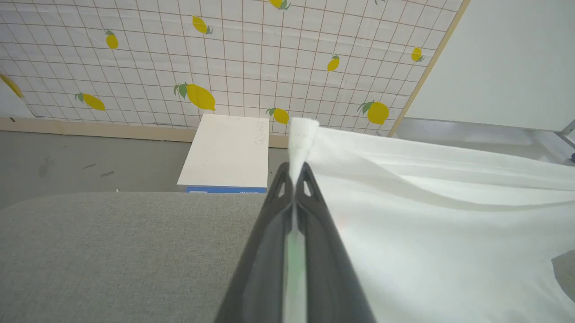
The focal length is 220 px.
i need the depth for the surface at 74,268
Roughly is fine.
21 cm

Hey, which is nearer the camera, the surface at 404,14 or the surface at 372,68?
the surface at 404,14

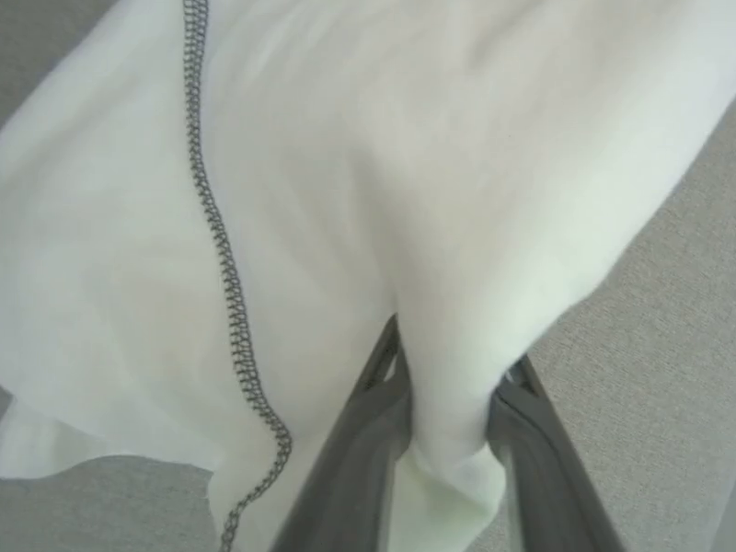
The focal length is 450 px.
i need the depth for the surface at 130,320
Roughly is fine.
15 cm

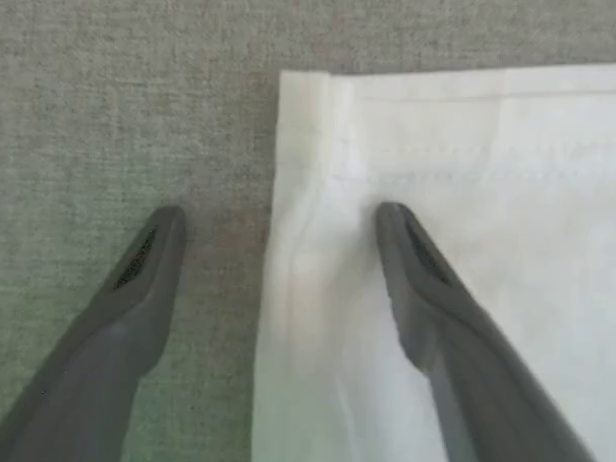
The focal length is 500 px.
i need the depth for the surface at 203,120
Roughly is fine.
11 cm

